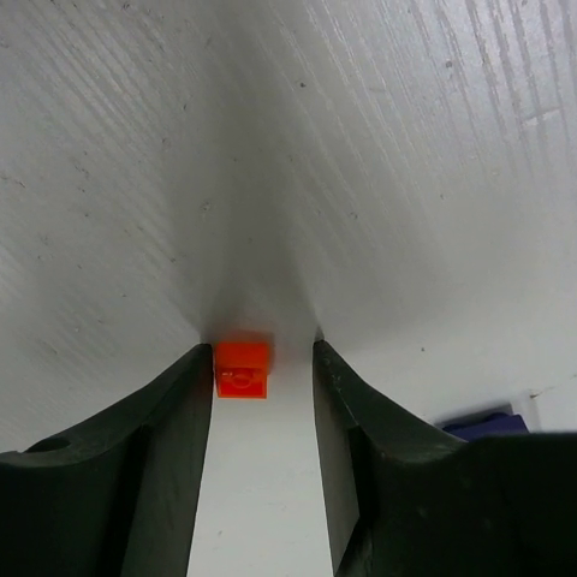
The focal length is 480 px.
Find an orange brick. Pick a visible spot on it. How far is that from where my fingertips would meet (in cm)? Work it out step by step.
Where the fingertips would meet: at (262, 353), depth ~ 14.9 cm
Orange brick: at (241, 367), depth ~ 14.4 cm
Ahead = object depth - fingertip depth = 14.4 - 14.9 = -0.5 cm
Right of the fingertips ~ -0.6 cm
Down from the fingertips ~ 0.3 cm
Total distance = sqrt(ahead**2 + right**2 + down**2) = sqrt((-0.5)**2 + (-0.6)**2 + 0.3**2) = 0.8 cm
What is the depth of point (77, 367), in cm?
15.9
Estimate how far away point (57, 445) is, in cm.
7.4
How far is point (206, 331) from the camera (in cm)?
14.6
